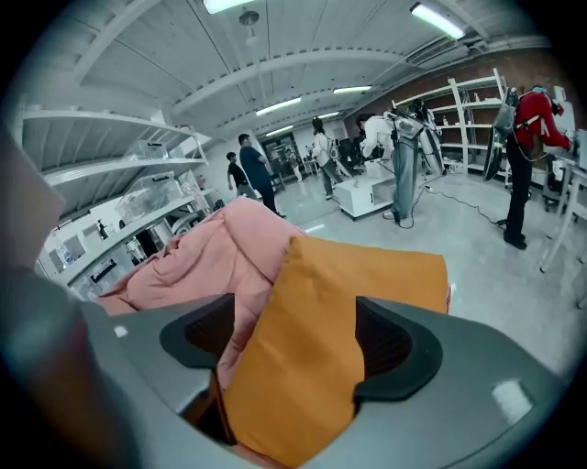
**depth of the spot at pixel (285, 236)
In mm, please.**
407

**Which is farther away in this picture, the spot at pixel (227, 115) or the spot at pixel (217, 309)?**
spot at pixel (227, 115)

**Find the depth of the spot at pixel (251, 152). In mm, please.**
2007

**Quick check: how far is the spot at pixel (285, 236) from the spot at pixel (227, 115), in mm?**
4378

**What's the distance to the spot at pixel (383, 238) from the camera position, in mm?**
1277

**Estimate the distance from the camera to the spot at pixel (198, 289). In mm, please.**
316

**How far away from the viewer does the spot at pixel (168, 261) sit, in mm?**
296

